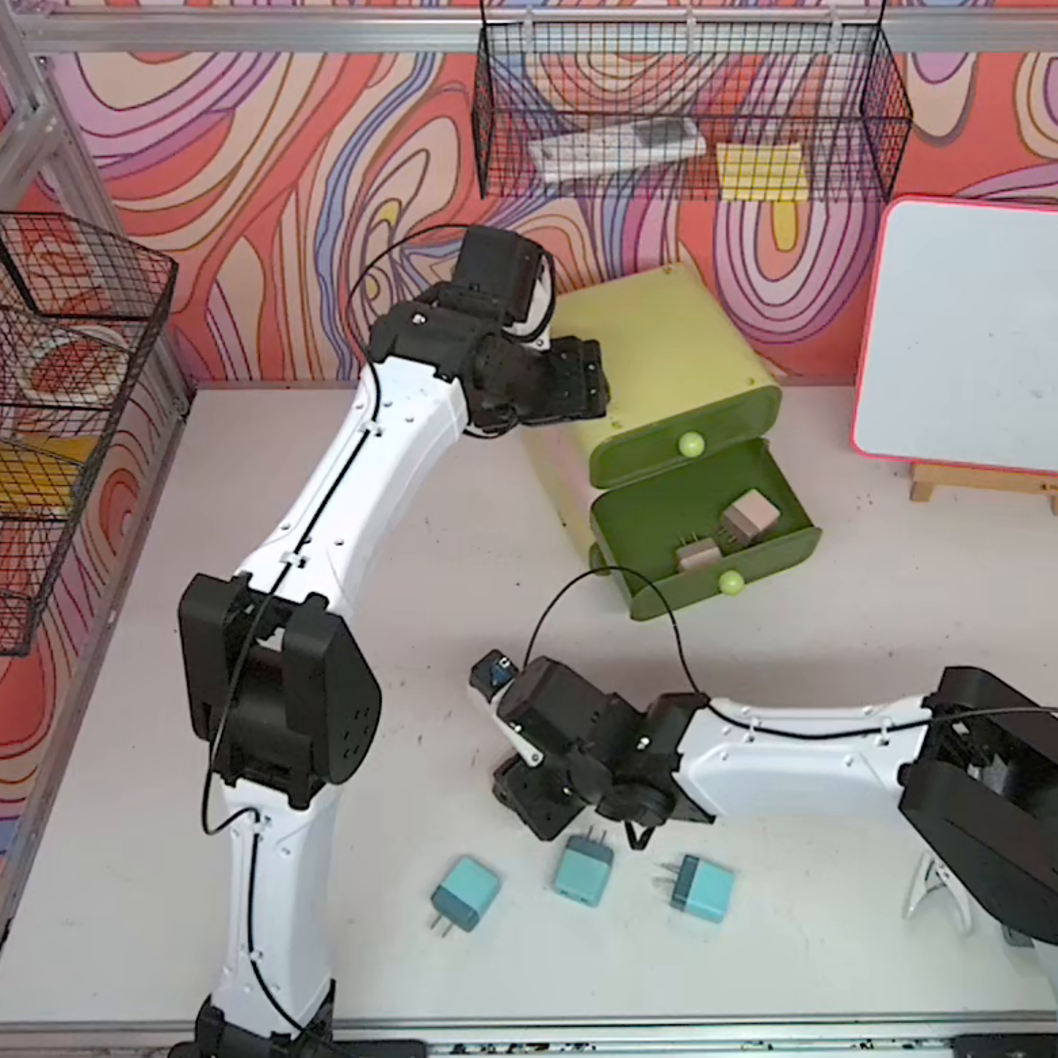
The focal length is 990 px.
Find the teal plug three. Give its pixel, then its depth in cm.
(703, 887), 83.6 cm
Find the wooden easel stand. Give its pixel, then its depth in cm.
(927, 480), 109.8 cm
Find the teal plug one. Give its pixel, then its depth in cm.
(466, 890), 83.1 cm
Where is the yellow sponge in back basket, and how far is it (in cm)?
(779, 163), 91.9 cm
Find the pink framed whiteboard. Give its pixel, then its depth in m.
(999, 333), 1.027 m
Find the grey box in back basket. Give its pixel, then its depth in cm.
(600, 152), 90.8 cm
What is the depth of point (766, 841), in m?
0.88
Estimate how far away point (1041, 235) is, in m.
1.00
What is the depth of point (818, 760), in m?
0.56
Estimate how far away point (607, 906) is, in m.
0.84
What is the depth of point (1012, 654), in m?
0.99
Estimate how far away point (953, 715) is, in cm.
54.2
